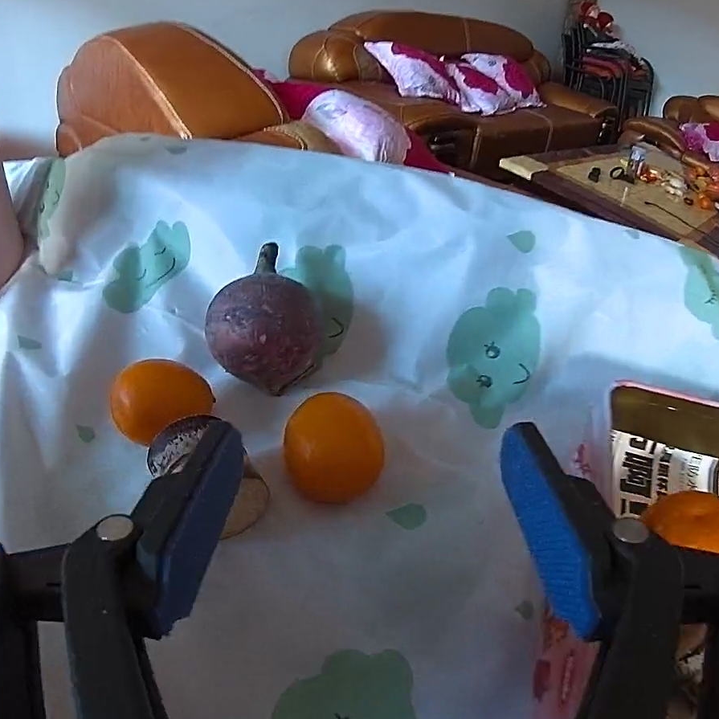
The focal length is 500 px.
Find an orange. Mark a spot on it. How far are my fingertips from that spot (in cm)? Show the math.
Where the fingertips would meet: pixel (373, 438), depth ~ 12.9 cm
Orange: pixel (333, 446), depth ~ 16.1 cm
Ahead = object depth - fingertip depth = 16.1 - 12.9 = 3.2 cm
Right of the fingertips ~ -1.3 cm
Down from the fingertips ~ 1.2 cm
Straight-line distance = sqrt(ahead**2 + right**2 + down**2) = sqrt(3.2**2 + (-1.3)**2 + 1.2**2) = 3.7 cm
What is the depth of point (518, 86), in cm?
268.0
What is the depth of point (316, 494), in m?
0.161
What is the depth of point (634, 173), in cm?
163.4
